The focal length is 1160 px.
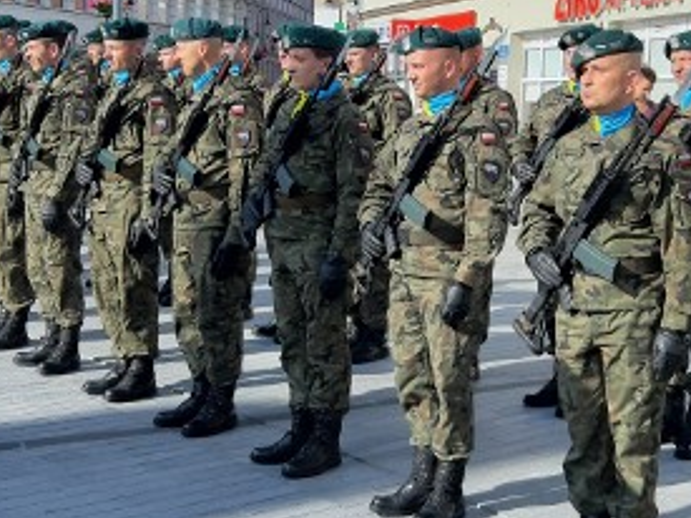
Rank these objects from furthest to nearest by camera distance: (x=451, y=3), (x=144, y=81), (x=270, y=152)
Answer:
(x=451, y=3) > (x=144, y=81) > (x=270, y=152)

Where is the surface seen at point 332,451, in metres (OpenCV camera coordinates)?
(-0.05, 0.93, 5.71)

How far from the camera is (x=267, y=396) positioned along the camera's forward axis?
7.09 m

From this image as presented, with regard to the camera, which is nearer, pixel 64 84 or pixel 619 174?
pixel 619 174

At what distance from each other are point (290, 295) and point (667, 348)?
228 centimetres

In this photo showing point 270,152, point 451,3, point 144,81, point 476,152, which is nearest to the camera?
point 476,152

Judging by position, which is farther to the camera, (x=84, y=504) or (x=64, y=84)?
(x=64, y=84)

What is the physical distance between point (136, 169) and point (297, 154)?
1.57 meters

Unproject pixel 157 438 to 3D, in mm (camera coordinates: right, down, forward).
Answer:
(-965, 924, 6188)

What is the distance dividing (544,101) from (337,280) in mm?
4533

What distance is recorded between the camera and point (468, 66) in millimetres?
5538

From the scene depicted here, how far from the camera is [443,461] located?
4.91 m

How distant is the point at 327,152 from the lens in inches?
222

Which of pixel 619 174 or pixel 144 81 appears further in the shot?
pixel 144 81

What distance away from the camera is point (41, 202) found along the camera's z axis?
289 inches

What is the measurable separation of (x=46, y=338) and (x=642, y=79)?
4.20m

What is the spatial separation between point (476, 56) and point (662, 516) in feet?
8.47

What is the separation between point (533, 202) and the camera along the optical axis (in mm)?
4486

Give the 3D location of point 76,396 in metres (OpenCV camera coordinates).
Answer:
(-1.56, 0.79, 7.02)

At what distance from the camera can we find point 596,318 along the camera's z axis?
416 centimetres

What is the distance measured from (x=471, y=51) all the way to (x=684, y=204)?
2.32 metres

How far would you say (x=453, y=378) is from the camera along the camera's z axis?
4.82 metres

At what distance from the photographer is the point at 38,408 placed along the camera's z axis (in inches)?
265
